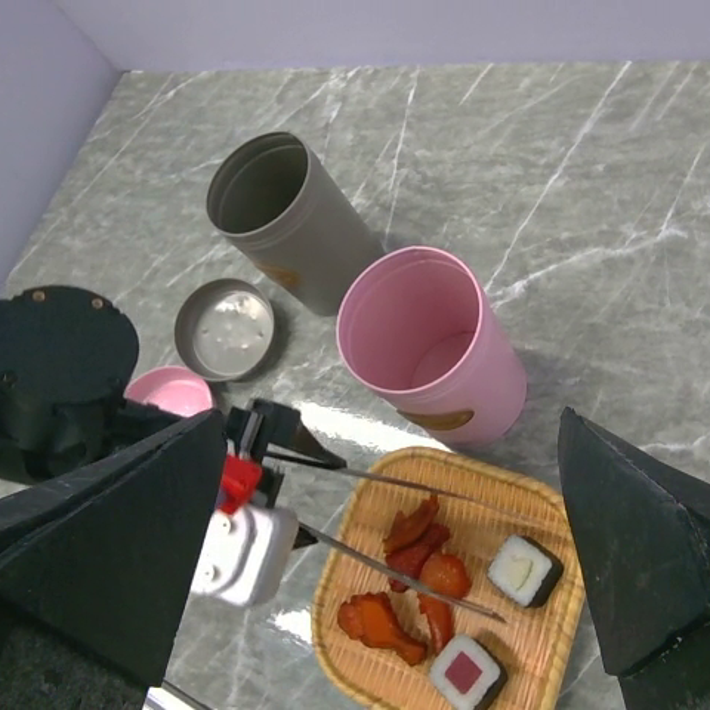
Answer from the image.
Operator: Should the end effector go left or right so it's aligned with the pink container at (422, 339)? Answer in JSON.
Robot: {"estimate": "right"}
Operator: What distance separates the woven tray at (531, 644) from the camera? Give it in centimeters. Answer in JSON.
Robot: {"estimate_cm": 41.3}
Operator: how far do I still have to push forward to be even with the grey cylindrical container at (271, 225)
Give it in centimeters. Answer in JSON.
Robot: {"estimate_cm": 29.2}
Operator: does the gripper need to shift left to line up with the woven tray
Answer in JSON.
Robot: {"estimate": false}
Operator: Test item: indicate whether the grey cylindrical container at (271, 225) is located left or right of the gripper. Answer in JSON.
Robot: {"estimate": "left"}
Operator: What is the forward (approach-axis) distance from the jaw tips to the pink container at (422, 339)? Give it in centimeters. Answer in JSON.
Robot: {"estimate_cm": 25.7}
